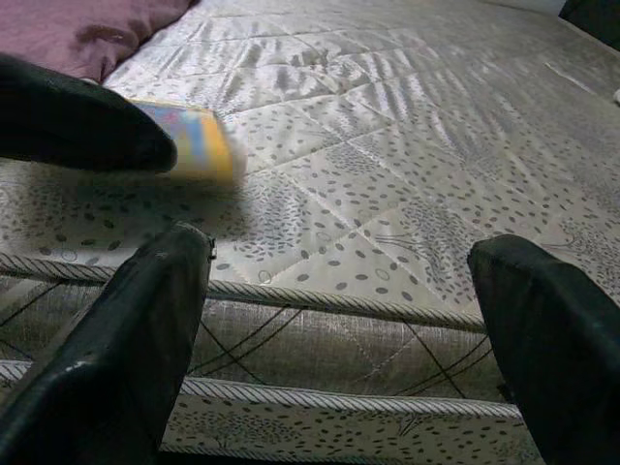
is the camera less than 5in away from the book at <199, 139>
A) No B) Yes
A)
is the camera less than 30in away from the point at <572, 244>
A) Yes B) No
A)
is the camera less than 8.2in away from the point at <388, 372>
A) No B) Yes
A)
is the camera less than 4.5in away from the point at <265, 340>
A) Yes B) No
B)
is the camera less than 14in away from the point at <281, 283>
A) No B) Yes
B)
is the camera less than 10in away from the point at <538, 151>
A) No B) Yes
A)
